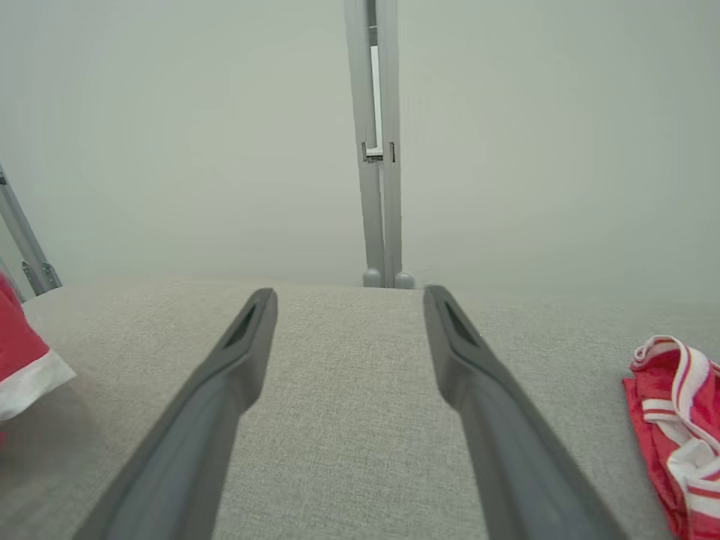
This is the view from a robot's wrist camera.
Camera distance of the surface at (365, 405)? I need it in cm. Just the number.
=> 30.1
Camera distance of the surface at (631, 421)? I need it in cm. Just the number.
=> 27.7
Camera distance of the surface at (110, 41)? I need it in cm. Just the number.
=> 68.9
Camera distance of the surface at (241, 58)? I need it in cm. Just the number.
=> 65.3
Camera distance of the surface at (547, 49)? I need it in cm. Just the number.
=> 54.1
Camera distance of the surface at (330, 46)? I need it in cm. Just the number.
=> 61.4
